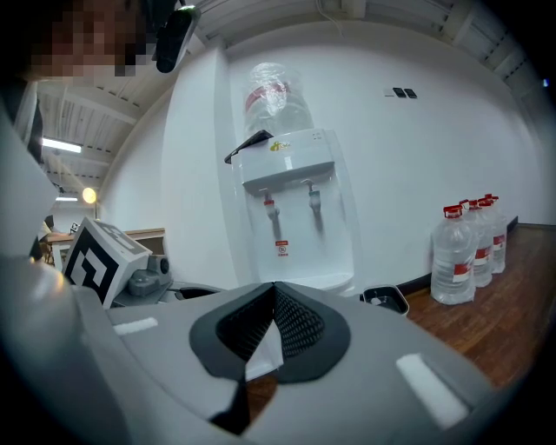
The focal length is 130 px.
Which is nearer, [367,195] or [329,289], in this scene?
[329,289]

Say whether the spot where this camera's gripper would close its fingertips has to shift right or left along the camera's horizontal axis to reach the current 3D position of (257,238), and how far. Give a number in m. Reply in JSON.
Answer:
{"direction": "left", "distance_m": 0.048}

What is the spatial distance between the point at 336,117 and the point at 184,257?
119.9 cm

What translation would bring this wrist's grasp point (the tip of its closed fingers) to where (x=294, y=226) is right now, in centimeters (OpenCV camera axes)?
(4.9, -3.4, 23.5)

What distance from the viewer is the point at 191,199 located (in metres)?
0.621

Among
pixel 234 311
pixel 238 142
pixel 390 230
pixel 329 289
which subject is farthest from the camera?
pixel 238 142

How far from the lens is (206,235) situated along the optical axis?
595 mm

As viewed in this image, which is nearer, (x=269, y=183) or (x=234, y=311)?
(x=234, y=311)

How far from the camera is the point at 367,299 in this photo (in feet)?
1.708

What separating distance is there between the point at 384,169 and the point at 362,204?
0.240 m

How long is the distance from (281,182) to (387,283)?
30.52 inches

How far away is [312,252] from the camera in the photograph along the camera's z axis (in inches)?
13.06

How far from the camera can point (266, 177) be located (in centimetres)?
32.3

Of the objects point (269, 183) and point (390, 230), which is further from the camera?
point (390, 230)

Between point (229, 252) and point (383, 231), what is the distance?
777mm

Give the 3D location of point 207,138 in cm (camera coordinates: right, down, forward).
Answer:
(-38.9, -44.2, 60.3)

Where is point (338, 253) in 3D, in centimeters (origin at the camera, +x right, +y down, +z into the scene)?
(15.3, 8.7, 31.0)

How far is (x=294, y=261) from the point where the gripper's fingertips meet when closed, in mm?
248

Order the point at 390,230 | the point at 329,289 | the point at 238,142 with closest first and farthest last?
the point at 329,289 < the point at 390,230 < the point at 238,142

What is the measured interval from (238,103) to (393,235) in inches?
53.28

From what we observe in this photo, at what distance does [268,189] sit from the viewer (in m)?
0.350

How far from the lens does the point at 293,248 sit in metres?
0.343

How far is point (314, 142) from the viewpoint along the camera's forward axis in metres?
0.291

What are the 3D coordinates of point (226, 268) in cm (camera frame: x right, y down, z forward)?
(-24.2, 23.0, 56.8)

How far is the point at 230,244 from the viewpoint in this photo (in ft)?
1.887

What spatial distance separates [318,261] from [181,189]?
0.787 metres

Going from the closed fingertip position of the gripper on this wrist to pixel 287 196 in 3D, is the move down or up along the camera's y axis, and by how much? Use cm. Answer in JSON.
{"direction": "up", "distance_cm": 11.2}
